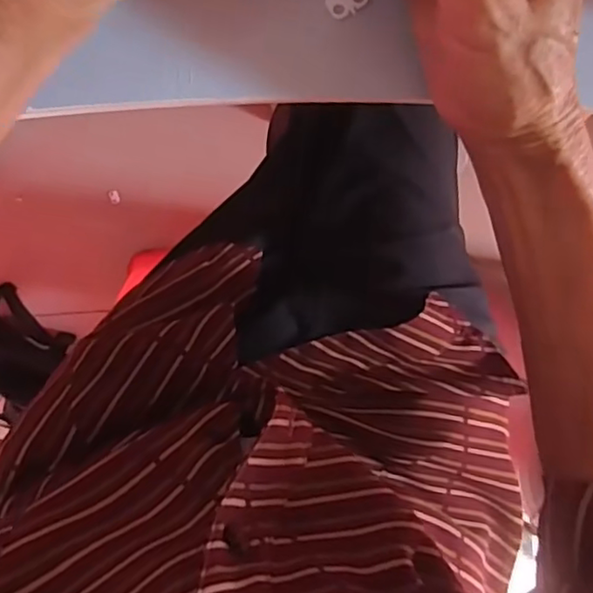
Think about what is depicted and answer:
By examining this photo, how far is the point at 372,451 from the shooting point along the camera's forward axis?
0.41 m

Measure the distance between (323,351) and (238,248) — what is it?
9.1 cm

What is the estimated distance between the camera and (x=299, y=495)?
0.33 meters

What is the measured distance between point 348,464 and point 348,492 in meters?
0.01

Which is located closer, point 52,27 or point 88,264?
point 52,27

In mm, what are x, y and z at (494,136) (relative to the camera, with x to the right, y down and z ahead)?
(77, -63, 232)

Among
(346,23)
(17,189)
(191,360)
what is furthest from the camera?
(17,189)

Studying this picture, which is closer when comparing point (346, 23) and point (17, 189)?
point (346, 23)

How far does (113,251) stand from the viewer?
0.99 metres

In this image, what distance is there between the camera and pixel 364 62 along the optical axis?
26.4 centimetres

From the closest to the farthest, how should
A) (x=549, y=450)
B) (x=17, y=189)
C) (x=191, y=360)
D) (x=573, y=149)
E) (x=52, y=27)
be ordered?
(x=52, y=27) → (x=573, y=149) → (x=549, y=450) → (x=191, y=360) → (x=17, y=189)

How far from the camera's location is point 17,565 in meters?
0.26

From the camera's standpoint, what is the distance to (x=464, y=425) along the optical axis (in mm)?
419

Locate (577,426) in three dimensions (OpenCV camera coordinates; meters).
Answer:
(0.124, 0.054, 0.286)

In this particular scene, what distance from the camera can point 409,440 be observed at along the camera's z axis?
407mm

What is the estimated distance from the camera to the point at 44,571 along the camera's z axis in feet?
0.87

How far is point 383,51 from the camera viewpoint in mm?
261

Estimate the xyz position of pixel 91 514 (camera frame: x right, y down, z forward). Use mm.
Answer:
(-92, 94, 296)

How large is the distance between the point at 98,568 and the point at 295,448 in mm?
109

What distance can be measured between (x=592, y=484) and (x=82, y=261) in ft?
2.81

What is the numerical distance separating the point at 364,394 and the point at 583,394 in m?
0.16

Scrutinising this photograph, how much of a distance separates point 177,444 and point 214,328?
7.4 centimetres

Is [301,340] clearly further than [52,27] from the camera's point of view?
Yes
